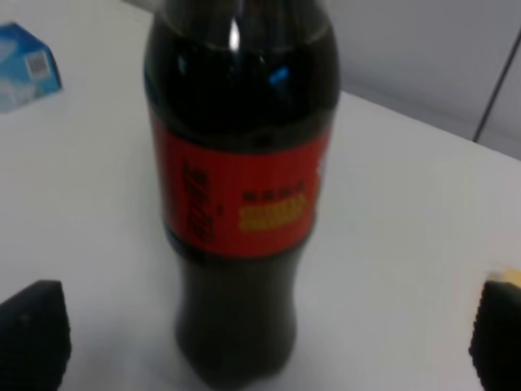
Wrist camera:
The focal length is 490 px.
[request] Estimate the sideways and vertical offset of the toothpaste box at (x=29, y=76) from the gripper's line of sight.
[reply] Left by 18.6 cm and up by 0.5 cm.
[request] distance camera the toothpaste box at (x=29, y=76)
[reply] 41.6 cm.
